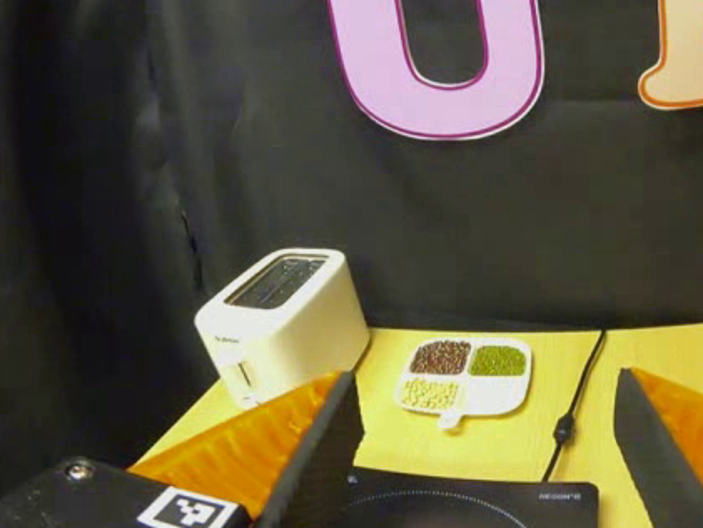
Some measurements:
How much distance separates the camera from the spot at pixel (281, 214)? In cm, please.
72.7 cm or so.
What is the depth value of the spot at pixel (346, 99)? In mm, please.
Estimated at 605 mm.
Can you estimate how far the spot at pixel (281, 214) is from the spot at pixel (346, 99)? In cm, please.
Approximately 20.8 cm.
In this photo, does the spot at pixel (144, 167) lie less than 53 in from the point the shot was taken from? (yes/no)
Yes
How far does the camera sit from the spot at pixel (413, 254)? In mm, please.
The camera is 674 mm from the spot at pixel (413, 254).
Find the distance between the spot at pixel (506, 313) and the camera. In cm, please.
66.6 cm.
